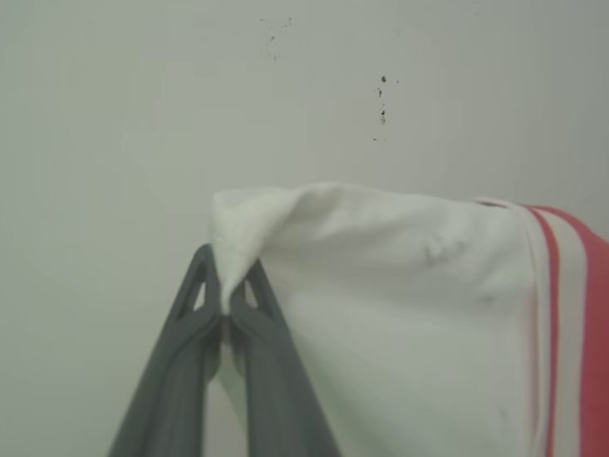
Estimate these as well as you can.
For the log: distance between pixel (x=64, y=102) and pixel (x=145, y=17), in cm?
Approximately 10.1 cm.

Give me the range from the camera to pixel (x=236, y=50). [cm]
Approximately 36.2 cm.

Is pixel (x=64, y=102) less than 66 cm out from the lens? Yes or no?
Yes.

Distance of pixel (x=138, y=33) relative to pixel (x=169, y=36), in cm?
Approximately 2.6 cm.

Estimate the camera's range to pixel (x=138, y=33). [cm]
Approximately 33.0 cm.

